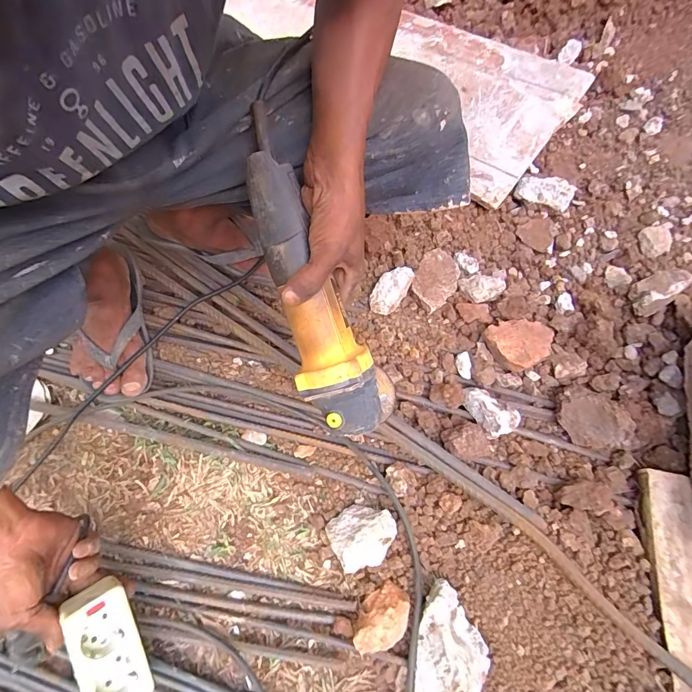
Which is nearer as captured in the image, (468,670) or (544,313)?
(468,670)

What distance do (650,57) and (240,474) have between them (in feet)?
3.054

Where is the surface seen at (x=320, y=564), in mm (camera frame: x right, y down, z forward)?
(-33, 267, 480)

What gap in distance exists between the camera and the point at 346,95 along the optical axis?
30.6 centimetres

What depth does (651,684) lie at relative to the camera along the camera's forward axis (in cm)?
43.4

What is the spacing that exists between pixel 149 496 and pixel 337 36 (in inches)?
21.55

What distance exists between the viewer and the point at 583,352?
0.574 m

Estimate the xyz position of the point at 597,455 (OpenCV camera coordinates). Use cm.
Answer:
(34.0, 14.8, 54.7)

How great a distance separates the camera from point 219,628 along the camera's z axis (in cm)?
43.7

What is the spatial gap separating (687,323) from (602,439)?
0.184m

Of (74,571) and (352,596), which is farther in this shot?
(352,596)

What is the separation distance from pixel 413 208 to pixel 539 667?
1.682 feet

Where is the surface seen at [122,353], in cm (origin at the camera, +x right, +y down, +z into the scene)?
(-30.7, 0.9, 51.2)

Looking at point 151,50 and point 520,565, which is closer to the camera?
point 151,50

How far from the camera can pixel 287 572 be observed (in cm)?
47.7

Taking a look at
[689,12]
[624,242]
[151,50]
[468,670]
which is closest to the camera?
[151,50]

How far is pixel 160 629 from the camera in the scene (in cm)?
43.3

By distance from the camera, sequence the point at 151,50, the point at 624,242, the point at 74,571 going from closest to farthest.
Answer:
1. the point at 151,50
2. the point at 74,571
3. the point at 624,242

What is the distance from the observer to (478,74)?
2.256 feet

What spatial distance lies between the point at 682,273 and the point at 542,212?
0.199 meters

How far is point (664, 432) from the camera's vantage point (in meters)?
0.535

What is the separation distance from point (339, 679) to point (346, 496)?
187mm

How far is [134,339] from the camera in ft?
1.718
